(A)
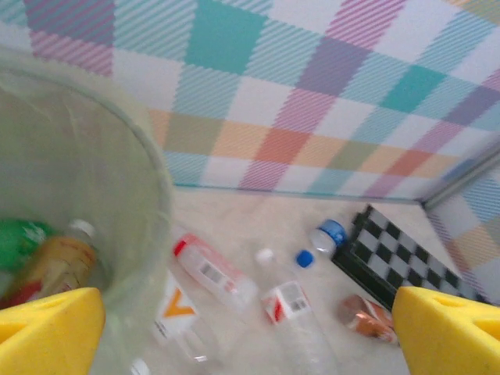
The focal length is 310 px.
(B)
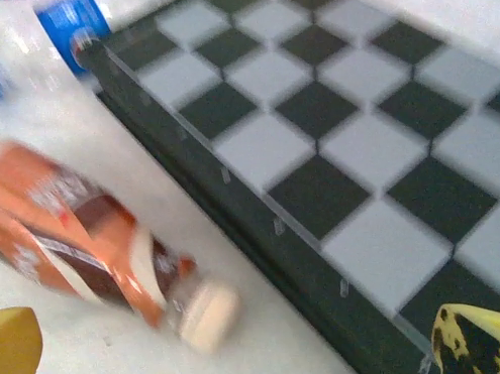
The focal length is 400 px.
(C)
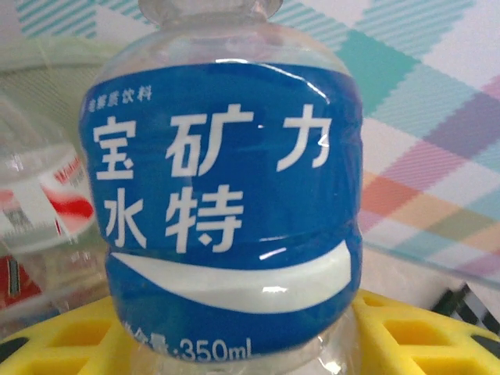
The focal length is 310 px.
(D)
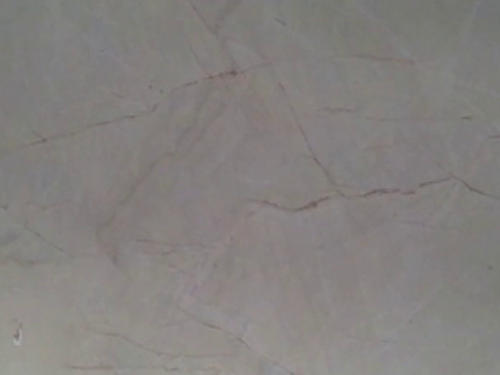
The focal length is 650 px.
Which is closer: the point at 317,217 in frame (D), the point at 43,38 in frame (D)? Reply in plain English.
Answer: The point at 317,217 in frame (D), it seems.
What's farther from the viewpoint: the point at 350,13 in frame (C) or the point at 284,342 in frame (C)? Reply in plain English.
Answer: Looks like the point at 350,13 in frame (C).
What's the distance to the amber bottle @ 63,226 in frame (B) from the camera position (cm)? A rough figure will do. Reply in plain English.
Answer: It's 18 cm away.
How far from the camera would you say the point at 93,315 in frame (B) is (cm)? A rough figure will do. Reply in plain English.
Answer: The point at 93,315 in frame (B) sits about 21 cm away.
